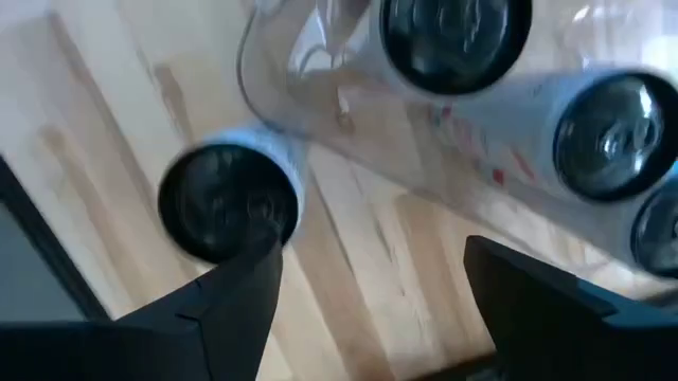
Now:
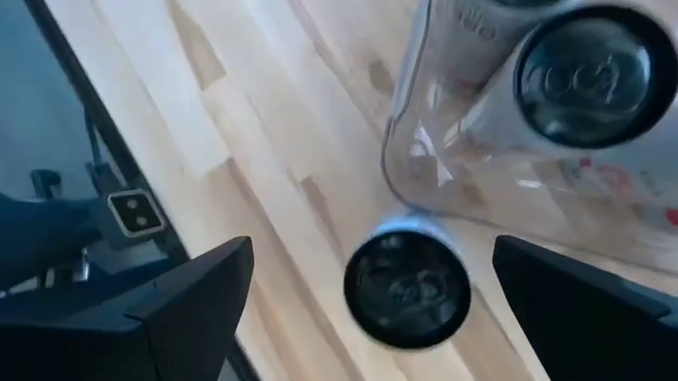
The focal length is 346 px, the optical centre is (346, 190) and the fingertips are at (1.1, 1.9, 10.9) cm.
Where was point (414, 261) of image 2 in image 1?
[245, 180]
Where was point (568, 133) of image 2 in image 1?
[431, 74]
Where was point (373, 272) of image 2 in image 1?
[196, 186]
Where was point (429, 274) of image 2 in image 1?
[260, 196]
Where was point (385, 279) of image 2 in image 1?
[209, 196]
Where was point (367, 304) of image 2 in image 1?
[186, 218]
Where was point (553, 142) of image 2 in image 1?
[408, 80]
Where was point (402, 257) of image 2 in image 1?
[231, 175]
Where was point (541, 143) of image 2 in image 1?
[395, 78]
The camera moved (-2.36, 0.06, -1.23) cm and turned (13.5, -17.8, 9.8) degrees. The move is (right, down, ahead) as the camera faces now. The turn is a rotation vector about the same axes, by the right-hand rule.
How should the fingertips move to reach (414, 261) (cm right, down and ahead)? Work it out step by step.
In image 1: (245, 180)
Lens distortion: small
Without the rotation = (245, 180) rotated by (-13.5, 17.8, -9.8) degrees = (361, 270)
Shift in x = 361 - 414 = -53 px
Pixels from centre = 361 - 346 = 15 px
Depth = (focal length * move right - pixels from centre * move ahead) / shift = (346 * (-2.36) - 15 * (-1.23)) / (-53) = (-816.56 - (-18.45)) / (-53) = -798.11 / (-53) = 15.1 cm
Right of the camera = (x - centre x) * depth / focal length = (414 - 346) * 15.1 / 346 = 3.0 cm
Down from the camera = (y - centre y) * depth / focal length = (261 - 190) * 15.1 / 346 = 3.1 cm
From the fingertips = (right, down, depth) - fingertips = (3.0, 3.1, 15.1) - (1.1, 1.9, 10.9) = (1.9, 1.2, 4.2) cm
Between the fingers? no
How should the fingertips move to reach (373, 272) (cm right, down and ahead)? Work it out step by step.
In image 1: (196, 186)
Lens distortion: small
Without the rotation = (196, 186) rotated by (-13.5, 17.8, -9.8) degrees = (317, 282)
Shift in x = 317 - 373 = -56 px
Pixels from centre = 317 - 346 = -29 px
Depth = (focal length * move right - pixels from centre * move ahead) / shift = (346 * (-2.36) - (-29) * (-1.23)) / (-56) = (-816.56 - 35.67) / (-56) = -852.23 / (-56) = 15.2 cm
Right of the camera = (x - centre x) * depth / focal length = (373 - 346) * 15.2 / 346 = 1.2 cm
Down from the camera = (y - centre y) * depth / focal length = (272 - 190) * 15.2 / 346 = 3.6 cm
From the fingertips = (right, down, depth) - fingertips = (1.2, 3.6, 15.2) - (1.1, 1.9, 10.9) = (0.1, 1.7, 4.3) cm
Between the fingers? no
